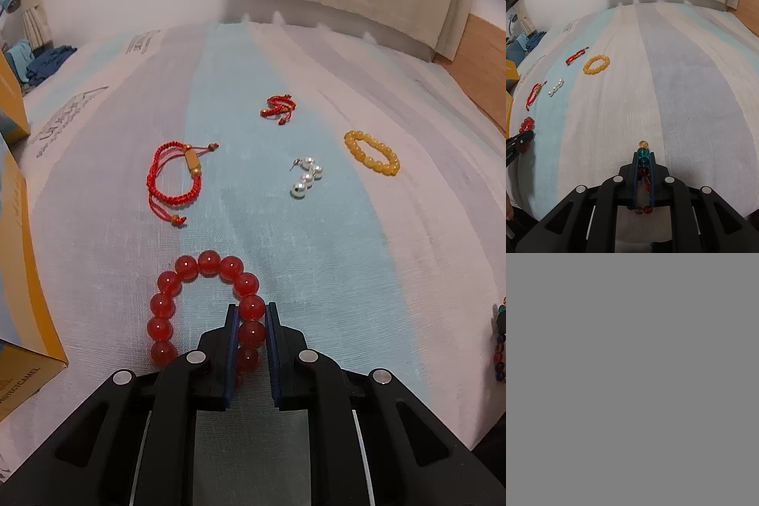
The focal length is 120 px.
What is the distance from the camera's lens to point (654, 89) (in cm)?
17.3

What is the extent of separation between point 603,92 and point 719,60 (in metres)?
0.269

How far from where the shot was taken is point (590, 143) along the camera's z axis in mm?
151

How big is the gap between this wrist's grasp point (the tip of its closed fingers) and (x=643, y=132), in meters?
0.035

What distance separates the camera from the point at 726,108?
5.62 inches

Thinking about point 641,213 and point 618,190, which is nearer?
point 618,190

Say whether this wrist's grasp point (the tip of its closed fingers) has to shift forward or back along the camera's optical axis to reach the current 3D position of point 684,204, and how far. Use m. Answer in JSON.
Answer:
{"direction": "back", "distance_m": 0.077}

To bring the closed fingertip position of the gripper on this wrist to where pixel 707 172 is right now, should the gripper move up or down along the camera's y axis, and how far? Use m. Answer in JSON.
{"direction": "down", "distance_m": 0.018}

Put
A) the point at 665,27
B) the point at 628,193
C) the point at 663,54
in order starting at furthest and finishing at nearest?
the point at 665,27
the point at 663,54
the point at 628,193

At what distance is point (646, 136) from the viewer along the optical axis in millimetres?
144

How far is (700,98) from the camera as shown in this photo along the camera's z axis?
0.156 m

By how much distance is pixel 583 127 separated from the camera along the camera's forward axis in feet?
0.535

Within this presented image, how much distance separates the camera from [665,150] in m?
0.134

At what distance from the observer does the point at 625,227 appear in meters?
0.101

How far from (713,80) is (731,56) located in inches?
6.72

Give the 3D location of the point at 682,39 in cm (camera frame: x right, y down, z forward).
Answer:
(13.4, -25.2, 25.3)

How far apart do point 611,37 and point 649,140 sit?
358 millimetres

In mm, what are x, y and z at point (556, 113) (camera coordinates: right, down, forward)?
(-140, -22, 186)

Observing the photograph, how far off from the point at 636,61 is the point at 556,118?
7.20 inches

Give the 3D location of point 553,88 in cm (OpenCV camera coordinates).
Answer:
(-17.2, -8.1, 20.9)

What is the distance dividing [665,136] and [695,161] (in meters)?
0.048

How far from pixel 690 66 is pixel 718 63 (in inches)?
3.38

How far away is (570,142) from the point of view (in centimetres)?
15.6

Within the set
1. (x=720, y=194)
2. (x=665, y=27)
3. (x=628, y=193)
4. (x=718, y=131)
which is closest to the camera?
(x=628, y=193)

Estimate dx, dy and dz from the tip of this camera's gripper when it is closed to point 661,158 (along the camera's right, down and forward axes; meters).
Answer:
(0.018, 0.000, 0.002)

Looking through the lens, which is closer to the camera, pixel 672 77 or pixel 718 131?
pixel 718 131
